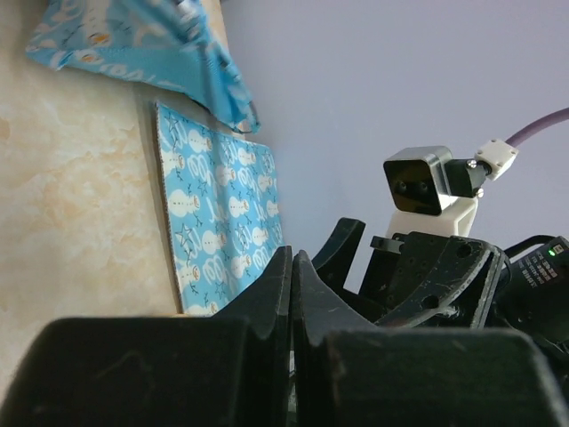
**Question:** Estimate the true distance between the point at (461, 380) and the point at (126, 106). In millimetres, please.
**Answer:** Somewhere around 459 mm.

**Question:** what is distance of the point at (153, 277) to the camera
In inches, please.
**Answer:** 15.7 in.

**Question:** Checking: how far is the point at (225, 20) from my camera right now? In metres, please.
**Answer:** It's 0.771 m away.

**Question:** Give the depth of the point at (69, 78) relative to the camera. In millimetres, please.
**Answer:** That's 349 mm.

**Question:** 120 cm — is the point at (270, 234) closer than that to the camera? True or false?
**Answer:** True

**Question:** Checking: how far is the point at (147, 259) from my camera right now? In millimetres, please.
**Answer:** Depth: 395 mm.

